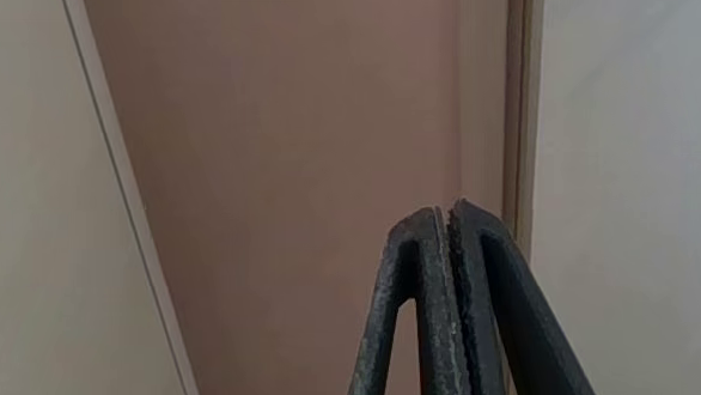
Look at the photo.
Input: how far away is the surface at (683, 65) from the camera in this shot
A rough figure will do. Reply in plain English.
Output: 520 mm from the camera.
Input: Need depth of the surface at (2, 286) from the camera. A rough figure will do. Reply in plain English.
Output: The camera is 363 mm from the surface at (2, 286).
Input: how far away is the surface at (410, 163) from the camera in this shot
A rough figure will do. Reply in plain English.
Output: Maybe 640 mm.
Input: Find the depth of the surface at (297, 307). A rough figure will do. Reply in plain English.
Output: Close to 726 mm.
Input: depth of the surface at (148, 348)
A rough figure will do. Reply in plain English.
Output: The surface at (148, 348) sits about 510 mm away.
Input: Camera distance of the surface at (18, 281)? A rough figure will do. Reply in plain English.
Output: 376 mm, roughly.
